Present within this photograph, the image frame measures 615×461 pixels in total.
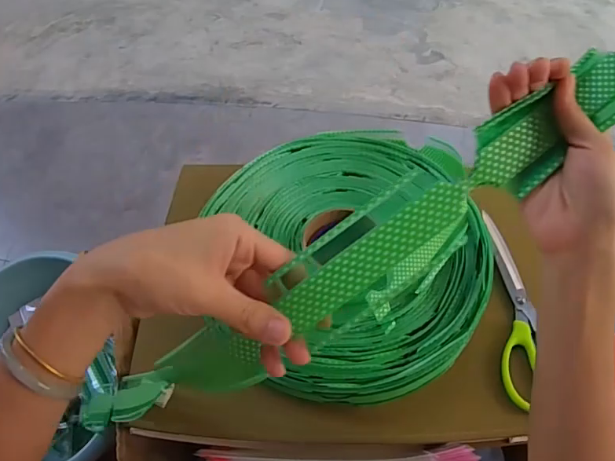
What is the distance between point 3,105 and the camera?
4.717 ft

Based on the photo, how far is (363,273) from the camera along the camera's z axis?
25.8cm

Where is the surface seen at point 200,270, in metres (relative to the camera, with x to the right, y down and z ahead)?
(-0.055, 0.020, 0.245)

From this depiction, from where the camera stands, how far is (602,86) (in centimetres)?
25.0

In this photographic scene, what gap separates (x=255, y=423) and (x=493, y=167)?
325mm

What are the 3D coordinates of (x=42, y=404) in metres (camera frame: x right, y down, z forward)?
(-0.171, 0.108, 0.258)

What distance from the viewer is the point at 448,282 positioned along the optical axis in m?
0.45

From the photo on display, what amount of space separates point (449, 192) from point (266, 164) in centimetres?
32.8

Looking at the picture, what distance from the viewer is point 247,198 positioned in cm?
52.3

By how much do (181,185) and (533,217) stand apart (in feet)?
1.57

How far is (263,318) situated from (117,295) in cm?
8.1

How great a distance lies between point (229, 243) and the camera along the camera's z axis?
0.849 ft

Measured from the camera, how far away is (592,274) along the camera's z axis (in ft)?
0.79

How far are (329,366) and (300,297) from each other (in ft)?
0.54

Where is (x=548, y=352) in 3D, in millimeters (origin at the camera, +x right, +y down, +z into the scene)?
(152, 80, 275)

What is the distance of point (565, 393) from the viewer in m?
0.27

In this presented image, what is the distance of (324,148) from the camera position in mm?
564
